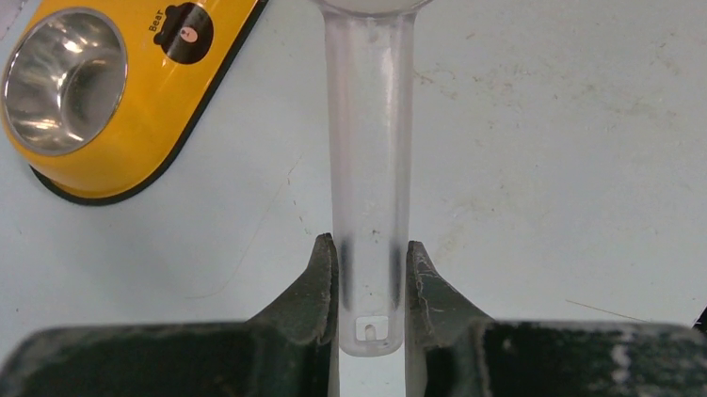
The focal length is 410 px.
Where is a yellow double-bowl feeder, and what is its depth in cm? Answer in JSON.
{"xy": [133, 38], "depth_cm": 35.1}
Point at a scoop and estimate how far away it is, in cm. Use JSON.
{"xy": [368, 2], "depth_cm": 10.1}
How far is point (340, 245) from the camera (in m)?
0.13
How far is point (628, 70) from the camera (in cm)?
29.8
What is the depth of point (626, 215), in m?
0.28
